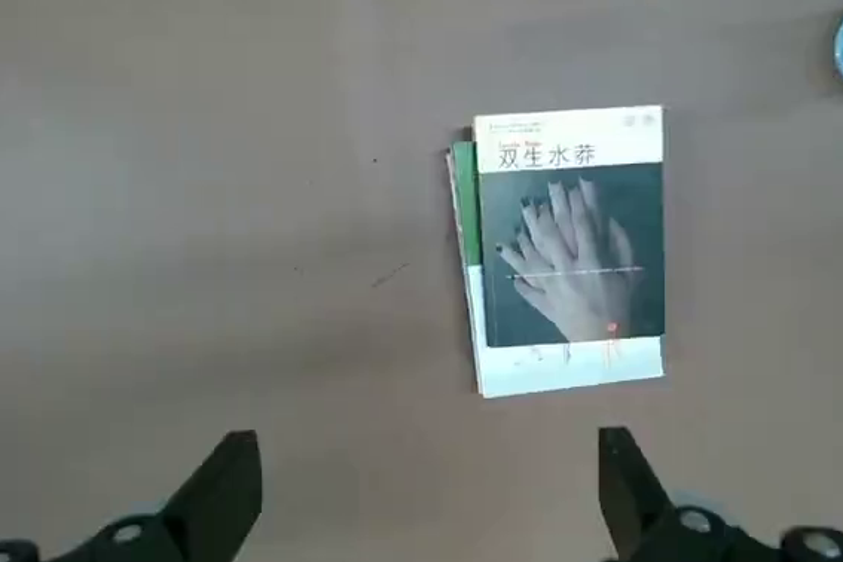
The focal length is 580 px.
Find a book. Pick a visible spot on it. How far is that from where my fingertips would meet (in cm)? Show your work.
Where the fingertips would meet: pixel (434, 431), depth ≈ 15.6 cm
Book: pixel (568, 179), depth ≈ 51.2 cm
Ahead = object depth − fingertip depth = 51.2 − 15.6 = 35.6 cm
Right of the fingertips ≈ 10.0 cm
Down from the fingertips ≈ -10.0 cm
Distance = √(ahead² + right² + down²) = √(35.6² + 10.0² + (-10.0)²) = 38.3 cm
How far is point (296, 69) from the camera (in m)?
0.545
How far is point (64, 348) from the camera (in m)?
0.558
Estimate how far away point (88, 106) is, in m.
0.539
